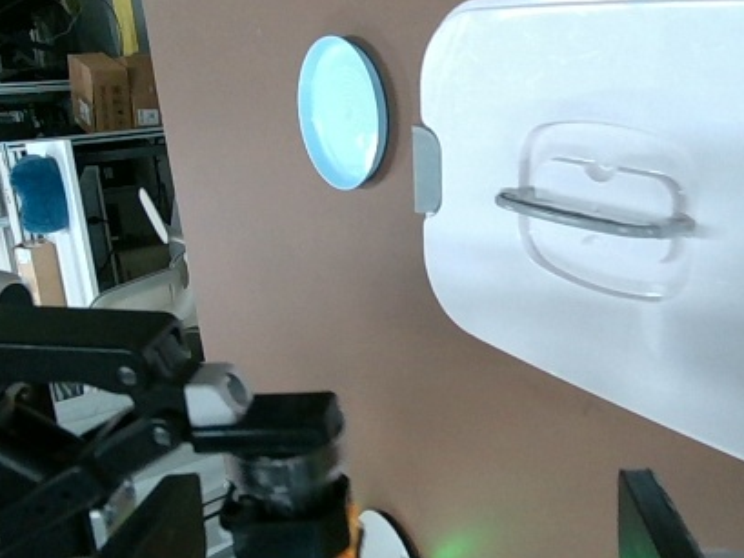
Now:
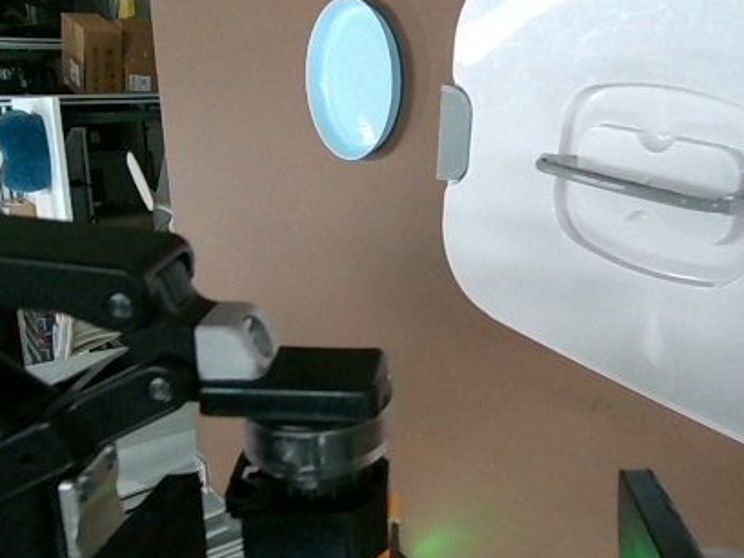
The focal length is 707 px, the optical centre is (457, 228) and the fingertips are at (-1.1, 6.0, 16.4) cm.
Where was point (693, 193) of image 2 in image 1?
[632, 221]
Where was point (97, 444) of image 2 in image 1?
[117, 480]
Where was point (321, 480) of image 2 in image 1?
[292, 497]
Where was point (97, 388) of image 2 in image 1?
[114, 437]
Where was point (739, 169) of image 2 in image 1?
[672, 195]
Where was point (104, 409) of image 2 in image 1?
[121, 453]
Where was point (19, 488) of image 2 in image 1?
[60, 517]
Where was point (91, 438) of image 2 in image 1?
[112, 476]
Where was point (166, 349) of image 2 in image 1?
[164, 405]
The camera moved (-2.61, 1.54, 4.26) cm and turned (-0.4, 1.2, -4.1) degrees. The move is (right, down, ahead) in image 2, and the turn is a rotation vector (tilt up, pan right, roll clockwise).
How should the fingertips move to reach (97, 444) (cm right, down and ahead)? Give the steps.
Match in image 1: (117, 480)
Lens distortion: small, but the parallax is too slight for a reliable depth
Depth by eye ≈ 15.1 cm
Right of the camera = (x - centre x) × depth / focal length = (97 - 457) × 15.1 / 707 = -7.7 cm
Down from the camera = (y - centre y) × depth / focal length = (444 - 228) × 15.1 / 707 = 4.6 cm
From the fingertips = (right, down, depth) - fingertips = (-7.7, 4.6, 15.1) - (-1.1, 6.0, 16.4) = (-6.6, -1.4, -1.3) cm
Would the fingertips close on that exact spot? no
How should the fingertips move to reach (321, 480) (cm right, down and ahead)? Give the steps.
Match in image 1: (292, 497)
Lens distortion: small
With the camera's turn undone = (292, 497) rotated by (0.4, -1.2, 4.1) degrees = (258, 480)
Shift in x = 258 - 321 = -63 px
Pixels from centre = 258 - 457 = -199 px
Depth = (focal length × move right - pixels from centre × move ahead) / shift = (707 × (-2.61) - (-199) × 4.26) / (-63) = (-1845.27 - (-847.74)) / (-63) = -997.53 / (-63) = 15.8 cm
Right of the camera = (x - centre x) × depth / focal length = (321 - 457) × 15.8 / 707 = -3.0 cm
Down from the camera = (y - centre y) × depth / focal length = (480 - 228) × 15.8 / 707 = 5.6 cm
From the fingertips = (right, down, depth) - fingertips = (-3.0, 5.6, 15.8) - (-1.1, 6.0, 16.4) = (-1.9, -0.4, -0.6) cm
Would the fingertips close on that exact spot? yes
